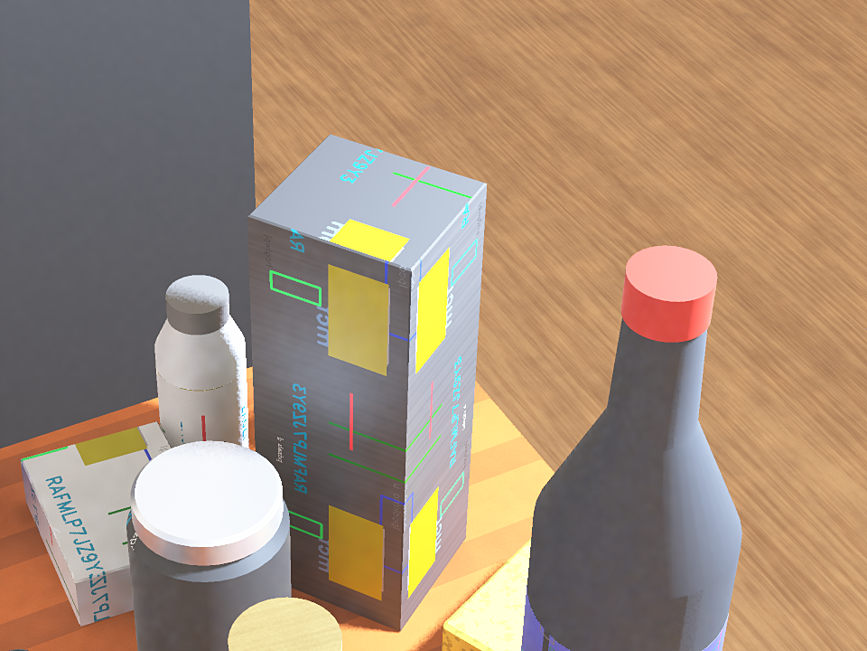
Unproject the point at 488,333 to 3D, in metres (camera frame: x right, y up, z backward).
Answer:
(0.065, -0.009, -2.362)

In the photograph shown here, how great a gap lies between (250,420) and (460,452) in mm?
157

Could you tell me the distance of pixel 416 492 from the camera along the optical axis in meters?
0.89

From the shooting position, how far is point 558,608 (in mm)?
717

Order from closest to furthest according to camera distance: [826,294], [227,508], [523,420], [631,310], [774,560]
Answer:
[631,310] < [227,508] < [774,560] < [523,420] < [826,294]

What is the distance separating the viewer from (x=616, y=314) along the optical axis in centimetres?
239.7

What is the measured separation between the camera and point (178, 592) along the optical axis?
0.84m

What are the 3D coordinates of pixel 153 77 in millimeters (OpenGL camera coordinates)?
(-173, 153, -1228)

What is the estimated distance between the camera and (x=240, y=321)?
1.38 m

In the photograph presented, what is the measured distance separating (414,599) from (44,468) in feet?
0.62

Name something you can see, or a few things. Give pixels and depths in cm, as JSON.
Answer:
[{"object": "bottle", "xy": [201, 366], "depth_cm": 95.5}, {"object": "box", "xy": [368, 369], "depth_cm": 83.6}]

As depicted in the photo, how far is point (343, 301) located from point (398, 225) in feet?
0.13

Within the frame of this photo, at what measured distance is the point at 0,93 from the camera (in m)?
1.18

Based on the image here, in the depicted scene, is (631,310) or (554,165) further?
(554,165)

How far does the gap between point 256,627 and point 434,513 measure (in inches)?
15.51

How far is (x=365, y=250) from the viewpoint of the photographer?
801 mm

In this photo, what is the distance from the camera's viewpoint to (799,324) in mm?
2394
